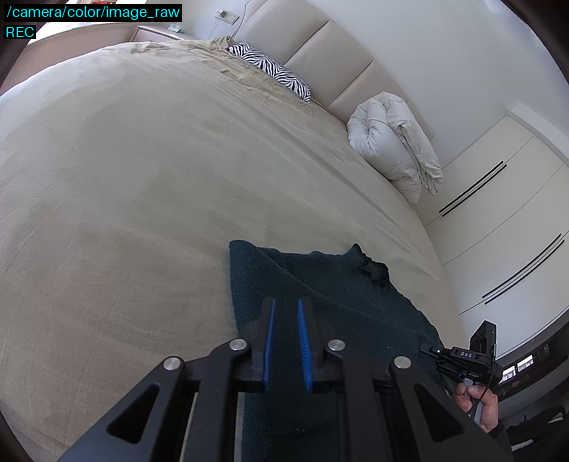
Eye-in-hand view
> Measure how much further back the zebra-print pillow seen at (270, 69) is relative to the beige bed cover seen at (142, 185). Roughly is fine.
83 centimetres
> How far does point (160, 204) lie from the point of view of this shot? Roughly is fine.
16 centimetres
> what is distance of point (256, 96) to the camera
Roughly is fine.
56 centimetres
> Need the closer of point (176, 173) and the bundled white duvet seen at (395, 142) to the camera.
point (176, 173)
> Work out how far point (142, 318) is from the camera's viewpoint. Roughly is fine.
11 centimetres
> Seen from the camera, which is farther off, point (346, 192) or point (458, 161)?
point (458, 161)
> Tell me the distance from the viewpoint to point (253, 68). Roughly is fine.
86 centimetres
